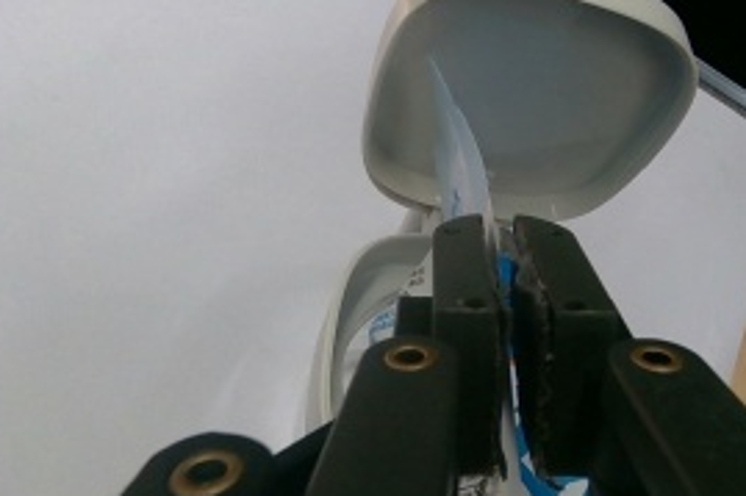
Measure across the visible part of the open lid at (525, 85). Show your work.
Physical size ≈ 7.4 cm
Edge pixels: (375, 70), (689, 102)
Apparent size = sqrt((689 - 375)^2 + (102 - 70)^2) = 316 px
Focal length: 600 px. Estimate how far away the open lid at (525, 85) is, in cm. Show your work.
Distance from the camera = focal length * physical size / apparent size = 600 * 7.4 / 316 = 14.1 cm
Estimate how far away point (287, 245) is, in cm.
27.5
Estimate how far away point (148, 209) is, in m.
0.26
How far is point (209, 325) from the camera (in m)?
0.25
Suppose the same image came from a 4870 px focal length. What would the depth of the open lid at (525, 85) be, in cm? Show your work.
Distance from the camera = focal length * physical size / apparent size = 4870 * 7.4 / 316 = 114.0 cm
